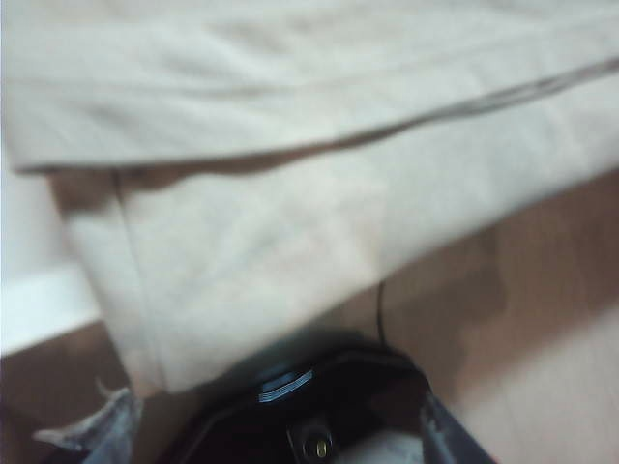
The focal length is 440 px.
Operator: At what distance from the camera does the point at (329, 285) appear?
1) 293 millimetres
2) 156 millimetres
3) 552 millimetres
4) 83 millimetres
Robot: 2
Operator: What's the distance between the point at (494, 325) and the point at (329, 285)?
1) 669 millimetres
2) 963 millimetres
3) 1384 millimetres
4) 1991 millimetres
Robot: 2
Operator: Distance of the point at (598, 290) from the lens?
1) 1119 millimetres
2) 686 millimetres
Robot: 1
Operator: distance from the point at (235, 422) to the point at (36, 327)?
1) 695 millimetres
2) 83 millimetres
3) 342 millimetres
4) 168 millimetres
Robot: 1
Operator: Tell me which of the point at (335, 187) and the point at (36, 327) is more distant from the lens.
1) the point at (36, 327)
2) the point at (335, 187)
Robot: 2
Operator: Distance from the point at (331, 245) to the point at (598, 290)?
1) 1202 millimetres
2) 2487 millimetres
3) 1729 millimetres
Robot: 1
